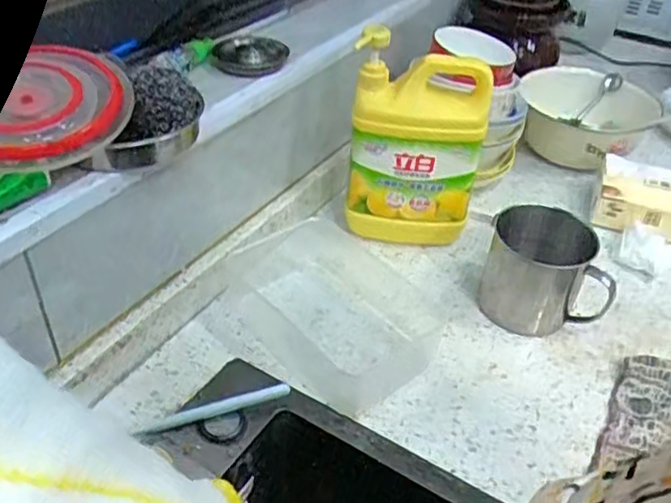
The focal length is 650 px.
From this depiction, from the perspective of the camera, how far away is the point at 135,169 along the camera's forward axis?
55.4 centimetres

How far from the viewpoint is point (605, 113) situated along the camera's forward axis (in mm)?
1058

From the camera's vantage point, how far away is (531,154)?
0.999 metres

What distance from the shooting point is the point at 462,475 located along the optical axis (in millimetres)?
563

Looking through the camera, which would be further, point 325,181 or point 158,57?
point 325,181

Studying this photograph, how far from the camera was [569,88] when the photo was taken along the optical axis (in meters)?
1.074

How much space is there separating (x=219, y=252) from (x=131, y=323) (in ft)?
0.422

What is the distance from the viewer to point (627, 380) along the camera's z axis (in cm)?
64.6

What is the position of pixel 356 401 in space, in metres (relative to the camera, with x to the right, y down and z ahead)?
(0.020, 0.141, 0.615)

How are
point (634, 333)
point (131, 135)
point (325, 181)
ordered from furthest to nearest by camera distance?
1. point (325, 181)
2. point (634, 333)
3. point (131, 135)

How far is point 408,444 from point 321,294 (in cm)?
20.8

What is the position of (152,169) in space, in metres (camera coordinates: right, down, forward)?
(-0.161, -0.071, 0.570)

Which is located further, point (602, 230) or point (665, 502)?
point (602, 230)

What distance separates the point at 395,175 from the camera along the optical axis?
730 millimetres

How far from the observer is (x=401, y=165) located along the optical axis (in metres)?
0.720

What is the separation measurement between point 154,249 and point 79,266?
0.280 feet

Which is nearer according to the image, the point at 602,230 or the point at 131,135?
the point at 131,135

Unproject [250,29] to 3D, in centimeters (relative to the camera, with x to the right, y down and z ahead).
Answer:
(-10.1, -26.4, 77.5)

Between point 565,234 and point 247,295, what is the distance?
0.356 m

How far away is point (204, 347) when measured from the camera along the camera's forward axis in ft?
2.151

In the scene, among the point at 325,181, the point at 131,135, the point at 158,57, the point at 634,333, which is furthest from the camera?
the point at 325,181

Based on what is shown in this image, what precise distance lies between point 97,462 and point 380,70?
23.75 inches

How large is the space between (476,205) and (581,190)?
0.183 meters
